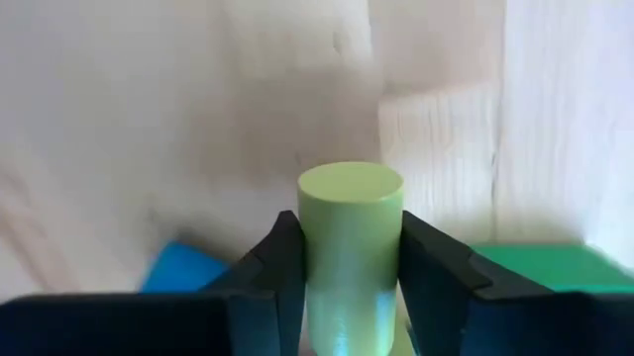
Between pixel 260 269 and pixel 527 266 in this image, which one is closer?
pixel 260 269

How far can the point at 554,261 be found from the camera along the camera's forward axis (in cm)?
13.7

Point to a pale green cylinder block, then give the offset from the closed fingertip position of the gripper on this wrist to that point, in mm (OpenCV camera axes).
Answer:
(349, 267), offset (-3, 6, -22)

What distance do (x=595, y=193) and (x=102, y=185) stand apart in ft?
0.68

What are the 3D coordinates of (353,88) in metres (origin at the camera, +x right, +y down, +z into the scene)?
(0.012, -0.033, 0.119)

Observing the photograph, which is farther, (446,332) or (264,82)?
(264,82)

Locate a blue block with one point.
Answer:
[183, 269]

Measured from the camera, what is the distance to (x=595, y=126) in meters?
0.13

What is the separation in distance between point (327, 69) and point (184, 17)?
5.1 centimetres

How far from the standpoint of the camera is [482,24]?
0.371 ft

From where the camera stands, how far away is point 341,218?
3.22 inches

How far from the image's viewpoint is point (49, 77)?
113 millimetres

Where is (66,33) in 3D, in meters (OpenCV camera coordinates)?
(-0.085, -0.049, 0.108)

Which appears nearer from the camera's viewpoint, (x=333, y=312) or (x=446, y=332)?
(x=446, y=332)

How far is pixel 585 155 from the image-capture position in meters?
0.13

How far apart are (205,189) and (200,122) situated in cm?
2.7

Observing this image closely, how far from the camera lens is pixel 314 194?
0.09 metres

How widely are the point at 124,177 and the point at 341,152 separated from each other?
0.09 meters

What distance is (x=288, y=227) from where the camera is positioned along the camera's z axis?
9.2 centimetres
